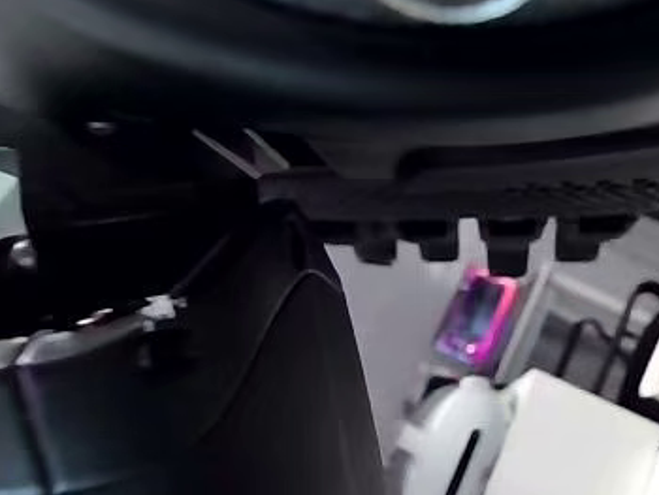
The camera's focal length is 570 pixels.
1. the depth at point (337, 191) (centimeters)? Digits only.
7.8
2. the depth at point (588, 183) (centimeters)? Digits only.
7.0
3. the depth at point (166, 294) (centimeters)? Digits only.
5.8
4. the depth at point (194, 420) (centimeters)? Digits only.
5.6
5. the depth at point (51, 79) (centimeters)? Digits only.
6.1
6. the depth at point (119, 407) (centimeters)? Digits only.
5.4
